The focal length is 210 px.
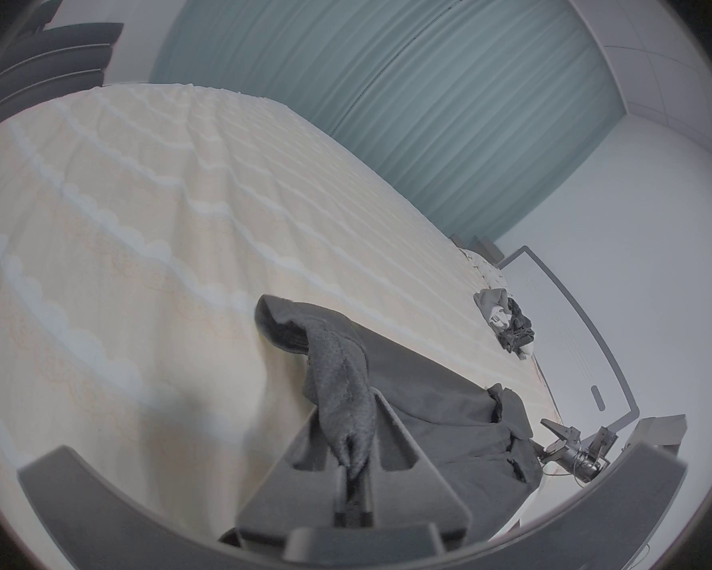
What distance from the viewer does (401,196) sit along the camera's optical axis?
3.824 feet

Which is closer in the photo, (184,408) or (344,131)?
(184,408)

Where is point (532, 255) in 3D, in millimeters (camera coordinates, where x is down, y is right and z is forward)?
(-231, 1432, 1365)

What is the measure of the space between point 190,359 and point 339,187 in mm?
464

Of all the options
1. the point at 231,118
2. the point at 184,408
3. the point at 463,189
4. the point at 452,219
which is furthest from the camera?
the point at 452,219

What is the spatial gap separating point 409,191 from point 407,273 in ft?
4.421

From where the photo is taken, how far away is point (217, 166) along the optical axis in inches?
7.95

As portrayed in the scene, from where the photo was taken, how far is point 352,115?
115.1 centimetres

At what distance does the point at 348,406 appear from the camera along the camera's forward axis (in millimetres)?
70

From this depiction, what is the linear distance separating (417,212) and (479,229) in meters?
0.915

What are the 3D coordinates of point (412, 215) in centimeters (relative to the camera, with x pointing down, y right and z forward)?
(-33.1, 27.1, 95.2)

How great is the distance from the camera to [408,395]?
180 millimetres

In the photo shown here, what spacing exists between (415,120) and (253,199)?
4.872ft

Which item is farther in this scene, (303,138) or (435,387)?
(303,138)

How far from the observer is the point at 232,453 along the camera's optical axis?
0.078 m

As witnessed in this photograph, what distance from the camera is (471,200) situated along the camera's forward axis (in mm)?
1532

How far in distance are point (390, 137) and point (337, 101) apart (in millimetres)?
438

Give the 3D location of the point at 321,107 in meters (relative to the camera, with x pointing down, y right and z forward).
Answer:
(-1.185, -0.225, 1.111)

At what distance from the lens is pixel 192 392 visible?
8.3 cm

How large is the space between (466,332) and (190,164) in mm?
572

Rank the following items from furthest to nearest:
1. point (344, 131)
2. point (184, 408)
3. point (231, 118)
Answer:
point (344, 131), point (231, 118), point (184, 408)

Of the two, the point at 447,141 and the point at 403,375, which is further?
the point at 447,141

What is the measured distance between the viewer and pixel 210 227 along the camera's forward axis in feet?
0.496
